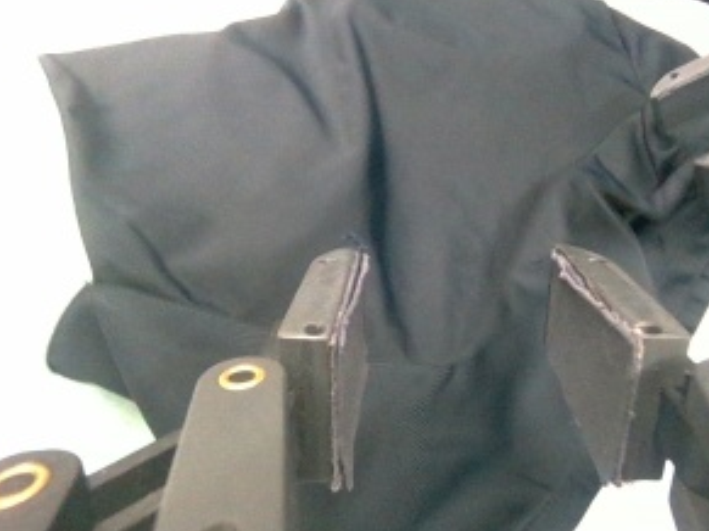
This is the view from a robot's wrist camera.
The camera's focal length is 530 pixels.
So which is further, pixel column 676, row 303 or pixel column 654, row 466?

pixel column 676, row 303

Now find how far pixel column 654, row 442 is from pixel column 676, row 303. Answer in inches. A rough figure will do. Spell it out.

five inches

Does pixel column 410, row 179 appear deeper in the image than pixel column 459, row 37? Return a boolean.

false

Tell me: pixel column 539, row 266 or pixel column 654, row 442, which is nearer the camera?

pixel column 654, row 442

What's the spatial distance between pixel column 654, row 466 and pixel column 459, row 37 in inches? A rough figure will do. Spell it out.

eight inches

depth from camera for pixel column 700, row 464
Answer in inches. A rough figure will do. Spell it out.

two inches

How far are pixel column 410, row 179 and pixel column 539, row 266 from each other in inches? A rough figure will do. Spell it out.

two inches

